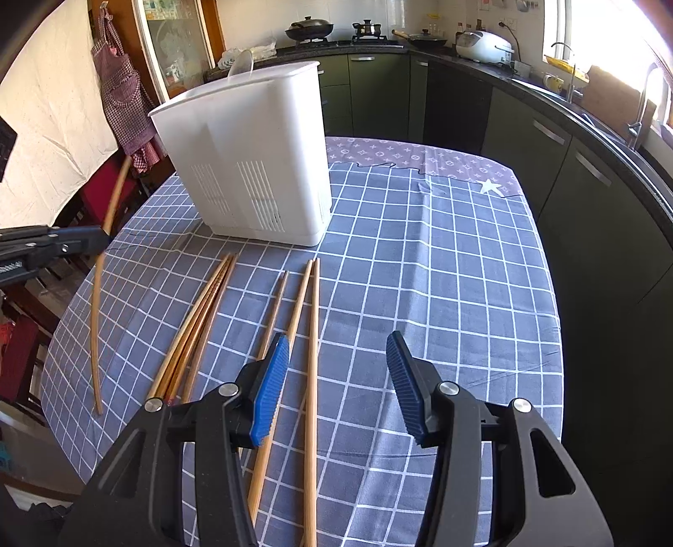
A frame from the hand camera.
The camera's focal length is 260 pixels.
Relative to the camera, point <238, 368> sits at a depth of 17.9 cm.
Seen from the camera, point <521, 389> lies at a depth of 14.4 cm.
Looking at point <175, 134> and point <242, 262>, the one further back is point <242, 262>.
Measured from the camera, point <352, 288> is 21.2 cm away.
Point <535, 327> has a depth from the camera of 17.0 cm.
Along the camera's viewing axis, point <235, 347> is 19.0 cm out.
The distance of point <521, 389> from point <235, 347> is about 22.6 cm.
